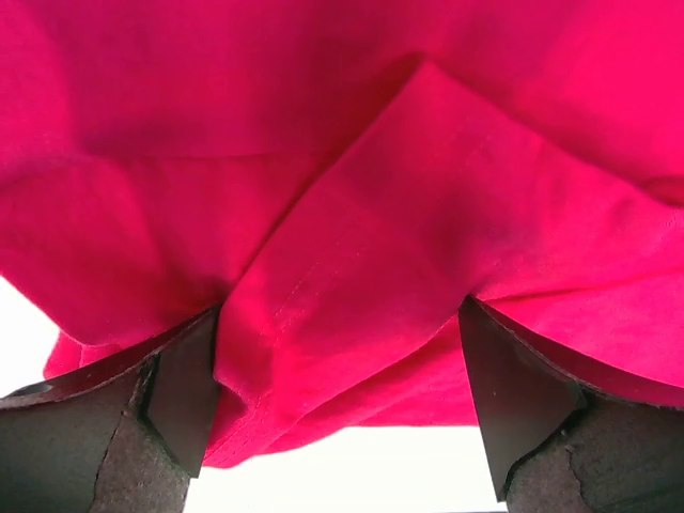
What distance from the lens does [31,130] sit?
4.07 inches

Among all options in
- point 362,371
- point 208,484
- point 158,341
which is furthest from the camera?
point 208,484

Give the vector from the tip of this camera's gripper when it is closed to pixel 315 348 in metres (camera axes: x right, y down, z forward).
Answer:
(-0.009, 0.012, -0.007)

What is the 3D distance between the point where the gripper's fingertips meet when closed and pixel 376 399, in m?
0.04

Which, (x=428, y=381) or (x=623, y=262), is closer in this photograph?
(x=623, y=262)

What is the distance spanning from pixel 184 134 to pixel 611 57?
11.3cm

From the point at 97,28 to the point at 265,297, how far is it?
8.1 centimetres

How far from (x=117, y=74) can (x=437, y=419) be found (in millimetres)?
179

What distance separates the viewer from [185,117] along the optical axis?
0.11 metres

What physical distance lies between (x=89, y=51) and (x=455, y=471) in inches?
10.08

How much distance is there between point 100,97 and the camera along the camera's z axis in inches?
4.01

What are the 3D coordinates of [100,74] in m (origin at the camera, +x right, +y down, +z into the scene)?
(-0.059, -0.044, 0.099)

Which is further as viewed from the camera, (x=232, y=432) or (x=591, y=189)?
(x=232, y=432)

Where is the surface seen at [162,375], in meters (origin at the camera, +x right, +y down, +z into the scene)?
(-0.042, 0.026, 0.094)

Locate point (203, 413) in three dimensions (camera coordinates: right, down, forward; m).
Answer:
(-0.041, 0.045, 0.120)

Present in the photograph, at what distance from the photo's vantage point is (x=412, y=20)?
3.88 inches

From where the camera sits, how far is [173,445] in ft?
0.32

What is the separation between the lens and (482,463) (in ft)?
0.78

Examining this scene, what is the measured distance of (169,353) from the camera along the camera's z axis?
0.320ft

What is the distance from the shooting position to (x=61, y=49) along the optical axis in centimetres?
9.6

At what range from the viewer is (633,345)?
172mm

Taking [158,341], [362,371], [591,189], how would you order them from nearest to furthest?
[158,341] < [591,189] < [362,371]

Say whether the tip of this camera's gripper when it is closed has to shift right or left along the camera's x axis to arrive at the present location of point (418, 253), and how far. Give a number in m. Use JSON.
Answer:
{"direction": "right", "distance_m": 0.024}

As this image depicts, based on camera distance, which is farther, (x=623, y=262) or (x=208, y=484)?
(x=208, y=484)

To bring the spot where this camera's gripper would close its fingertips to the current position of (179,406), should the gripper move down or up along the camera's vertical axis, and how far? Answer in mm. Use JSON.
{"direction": "down", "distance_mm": 18}

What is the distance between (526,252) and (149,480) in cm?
11.8

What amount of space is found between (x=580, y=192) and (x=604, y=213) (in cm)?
1.2
